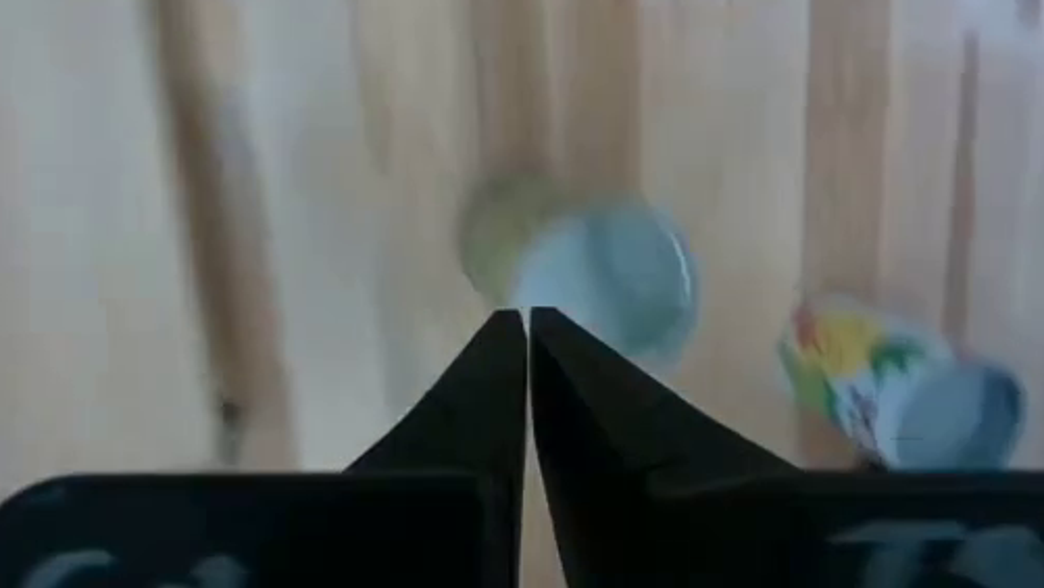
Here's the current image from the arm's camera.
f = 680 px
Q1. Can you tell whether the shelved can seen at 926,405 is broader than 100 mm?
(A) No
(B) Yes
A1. A

